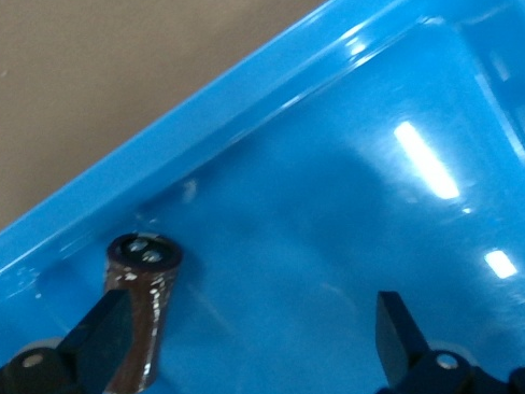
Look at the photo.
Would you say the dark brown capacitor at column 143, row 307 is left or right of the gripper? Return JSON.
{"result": "left"}
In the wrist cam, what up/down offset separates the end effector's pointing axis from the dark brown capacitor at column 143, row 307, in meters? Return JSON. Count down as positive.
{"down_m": -0.004}
